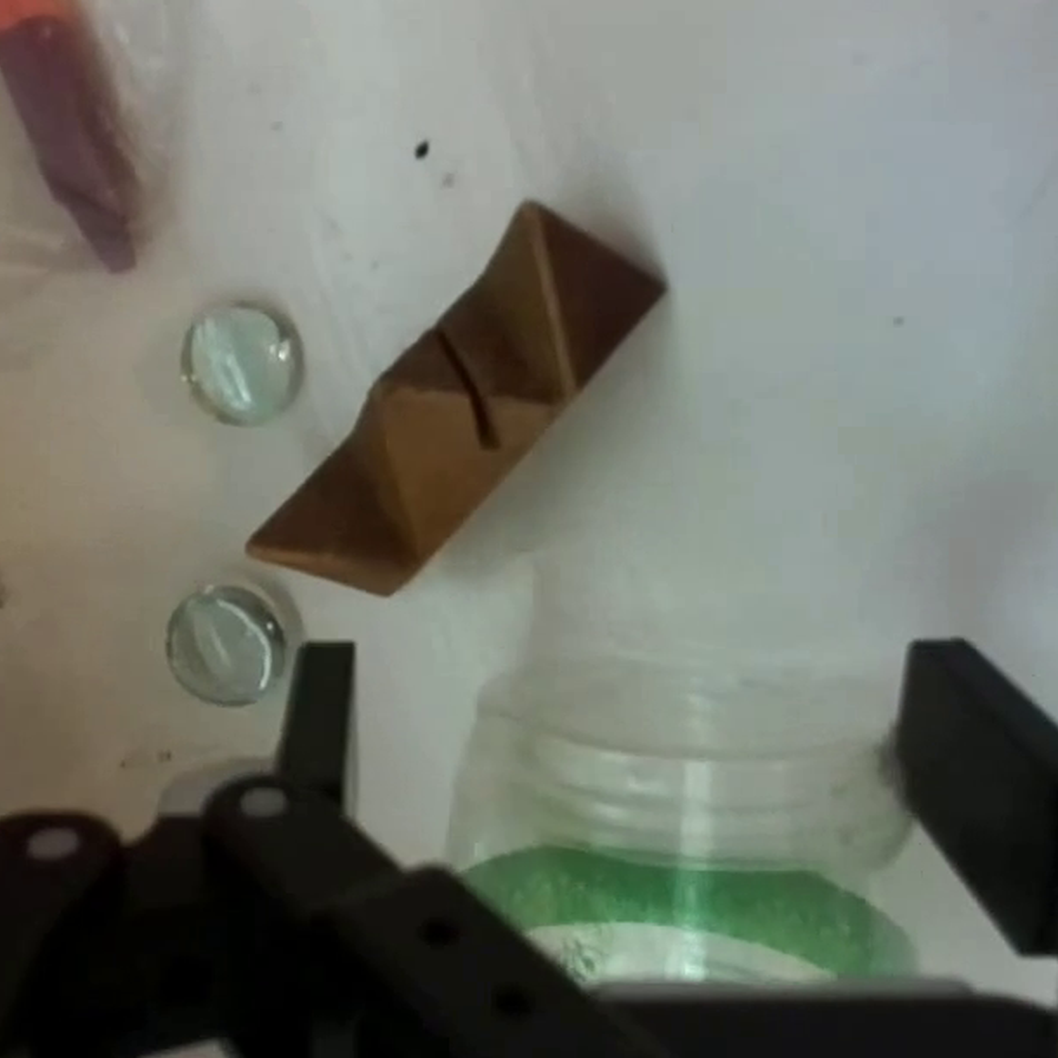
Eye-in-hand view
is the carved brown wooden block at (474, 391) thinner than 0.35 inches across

no

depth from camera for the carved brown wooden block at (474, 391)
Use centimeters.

17 centimeters

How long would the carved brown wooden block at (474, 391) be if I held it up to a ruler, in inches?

2 inches

